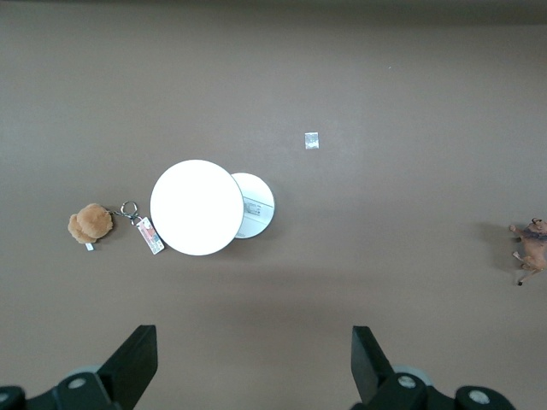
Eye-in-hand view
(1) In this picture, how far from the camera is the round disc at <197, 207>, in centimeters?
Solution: 40.4
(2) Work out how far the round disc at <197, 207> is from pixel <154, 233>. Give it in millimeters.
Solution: 266
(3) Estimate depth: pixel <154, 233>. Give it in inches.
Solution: 24.7
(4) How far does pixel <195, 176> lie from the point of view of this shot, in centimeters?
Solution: 40.1
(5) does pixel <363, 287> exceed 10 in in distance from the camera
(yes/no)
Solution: Yes
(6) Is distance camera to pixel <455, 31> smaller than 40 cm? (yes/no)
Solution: No
